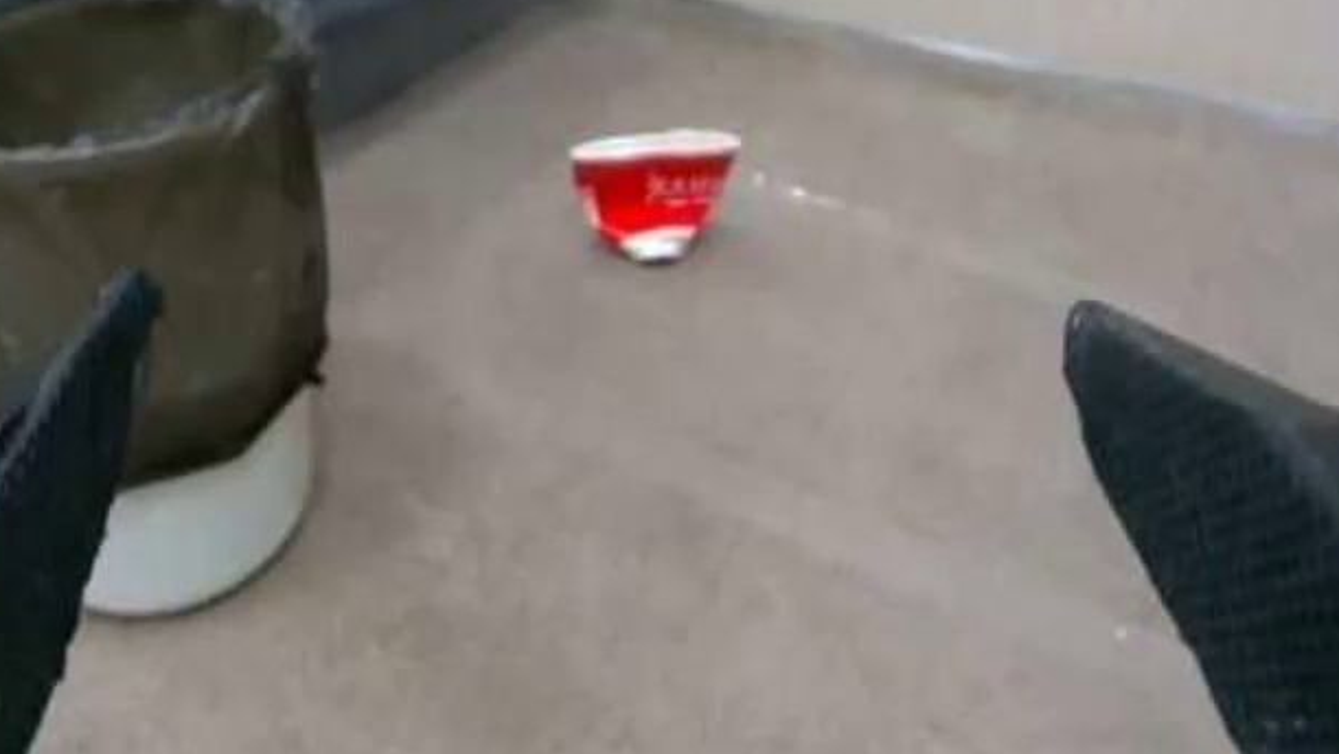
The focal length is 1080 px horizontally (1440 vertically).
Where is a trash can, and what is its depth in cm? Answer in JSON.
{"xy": [191, 185], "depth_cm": 58.7}
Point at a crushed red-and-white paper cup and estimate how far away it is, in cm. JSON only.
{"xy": [651, 185], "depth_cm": 102.6}
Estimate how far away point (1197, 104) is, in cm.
132.9
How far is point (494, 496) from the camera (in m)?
0.79
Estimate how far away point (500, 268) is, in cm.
103.3
